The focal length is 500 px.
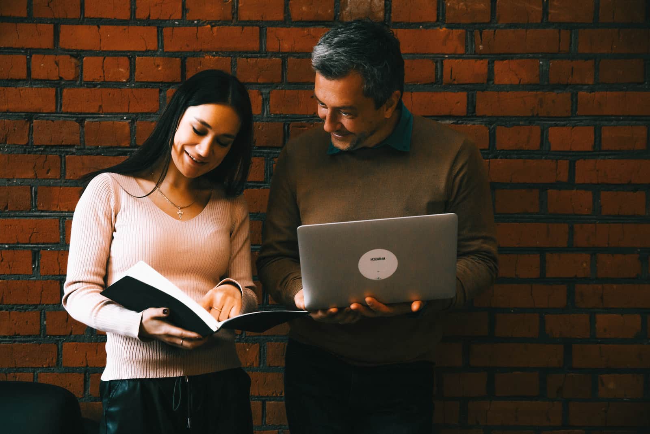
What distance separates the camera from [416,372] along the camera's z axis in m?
1.47

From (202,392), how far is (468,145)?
40.8 inches

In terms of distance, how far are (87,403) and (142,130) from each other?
3.35ft

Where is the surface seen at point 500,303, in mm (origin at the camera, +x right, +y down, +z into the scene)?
(648, 320, 1851)

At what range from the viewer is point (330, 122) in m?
1.42

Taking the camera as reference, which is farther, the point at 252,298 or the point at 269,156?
the point at 269,156

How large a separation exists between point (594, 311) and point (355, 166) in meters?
1.09

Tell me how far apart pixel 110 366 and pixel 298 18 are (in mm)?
1287

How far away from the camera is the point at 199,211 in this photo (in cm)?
147

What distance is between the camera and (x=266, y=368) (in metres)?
1.87

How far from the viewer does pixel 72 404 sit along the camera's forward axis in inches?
57.2

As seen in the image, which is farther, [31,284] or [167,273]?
[31,284]

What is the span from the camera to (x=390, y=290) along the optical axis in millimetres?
1226

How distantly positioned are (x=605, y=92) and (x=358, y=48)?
1.00 metres

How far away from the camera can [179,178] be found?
4.84 ft

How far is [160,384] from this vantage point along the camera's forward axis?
130cm

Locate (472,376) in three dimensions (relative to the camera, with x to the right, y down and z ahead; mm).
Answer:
(550, 594, 1864)

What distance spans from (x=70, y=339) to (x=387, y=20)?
1625 millimetres

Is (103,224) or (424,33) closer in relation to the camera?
(103,224)

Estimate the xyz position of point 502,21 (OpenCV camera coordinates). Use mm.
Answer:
(635, -698, 1794)

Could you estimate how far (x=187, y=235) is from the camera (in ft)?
4.56
